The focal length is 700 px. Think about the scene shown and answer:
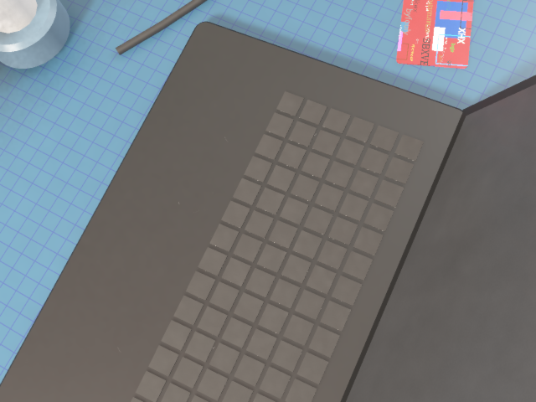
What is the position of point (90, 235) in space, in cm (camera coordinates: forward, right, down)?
(51.6, -13.2, 2.6)

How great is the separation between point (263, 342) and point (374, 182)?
0.137 metres

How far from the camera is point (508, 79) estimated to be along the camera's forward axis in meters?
0.525

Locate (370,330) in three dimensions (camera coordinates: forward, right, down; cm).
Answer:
(46.8, 6.9, 8.7)

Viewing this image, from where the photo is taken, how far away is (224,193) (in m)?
0.513

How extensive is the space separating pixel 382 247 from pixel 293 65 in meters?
0.158

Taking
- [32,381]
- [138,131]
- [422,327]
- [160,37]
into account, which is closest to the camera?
[422,327]

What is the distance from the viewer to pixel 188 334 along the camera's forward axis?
482 mm

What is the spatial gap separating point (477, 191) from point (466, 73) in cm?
14.3

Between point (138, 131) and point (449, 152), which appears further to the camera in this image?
point (138, 131)

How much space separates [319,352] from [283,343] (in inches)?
0.98

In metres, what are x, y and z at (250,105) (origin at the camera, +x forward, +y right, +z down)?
(0.533, -0.013, -0.073)

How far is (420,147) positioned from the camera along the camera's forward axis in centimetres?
50.3

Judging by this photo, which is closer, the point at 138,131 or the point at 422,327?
the point at 422,327

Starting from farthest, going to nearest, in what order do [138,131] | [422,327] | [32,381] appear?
1. [138,131]
2. [32,381]
3. [422,327]

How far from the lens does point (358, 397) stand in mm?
433

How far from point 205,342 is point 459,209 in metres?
0.191

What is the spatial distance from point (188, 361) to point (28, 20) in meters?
0.296

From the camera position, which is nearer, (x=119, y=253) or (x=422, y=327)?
(x=422, y=327)

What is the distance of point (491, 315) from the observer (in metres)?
0.344

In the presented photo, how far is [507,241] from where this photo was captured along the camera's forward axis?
14.33 inches

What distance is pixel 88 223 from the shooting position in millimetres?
521

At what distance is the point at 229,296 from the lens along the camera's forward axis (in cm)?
48.7
